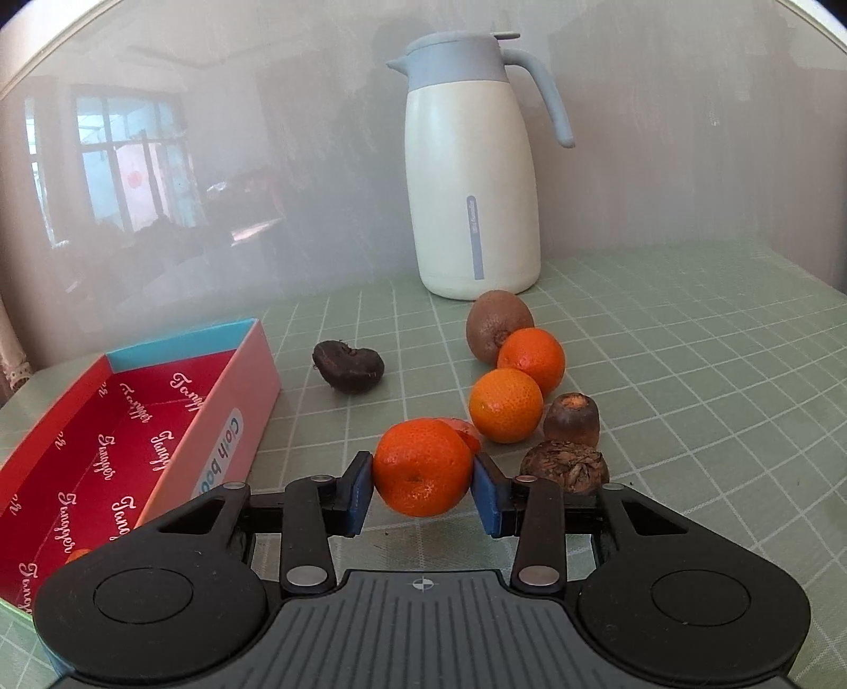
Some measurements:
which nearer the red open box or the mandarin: the mandarin
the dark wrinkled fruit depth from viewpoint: 25 centimetres
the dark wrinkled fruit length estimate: 5 centimetres
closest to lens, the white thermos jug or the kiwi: the kiwi
